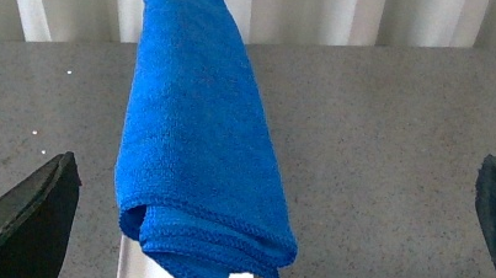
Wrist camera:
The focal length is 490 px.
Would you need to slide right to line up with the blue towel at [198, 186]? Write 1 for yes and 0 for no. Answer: 0
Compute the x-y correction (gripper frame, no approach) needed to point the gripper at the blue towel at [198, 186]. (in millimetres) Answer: left by 26 mm, down by 138 mm
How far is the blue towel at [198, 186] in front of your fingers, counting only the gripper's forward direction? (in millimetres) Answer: 144 mm
